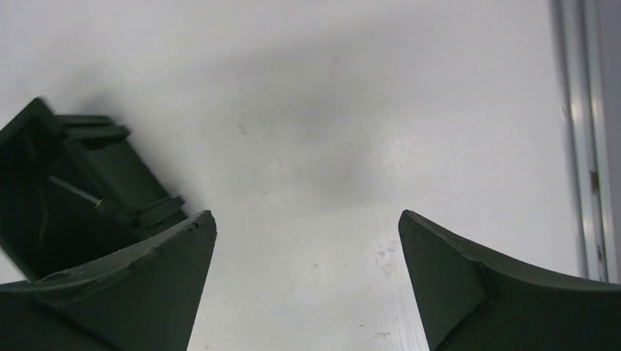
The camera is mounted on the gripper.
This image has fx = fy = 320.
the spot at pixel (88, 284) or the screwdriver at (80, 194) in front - The spot at pixel (88, 284)
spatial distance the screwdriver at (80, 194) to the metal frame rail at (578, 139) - 49 centimeters
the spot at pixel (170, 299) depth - 10 centimeters
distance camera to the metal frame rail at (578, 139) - 29 centimeters
